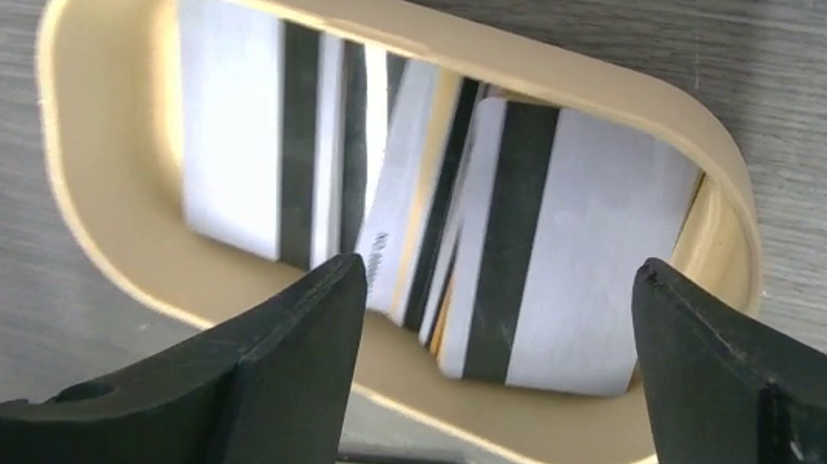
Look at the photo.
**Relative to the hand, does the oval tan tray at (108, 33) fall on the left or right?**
left

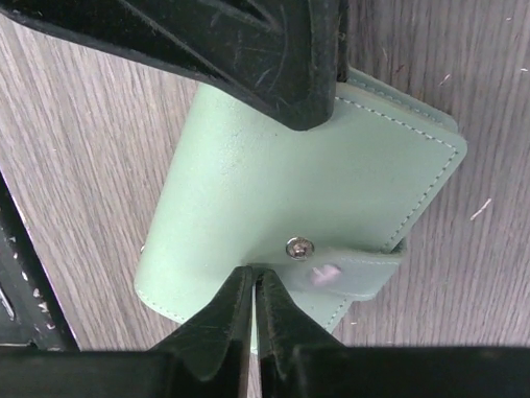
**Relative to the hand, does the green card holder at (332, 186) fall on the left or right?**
right

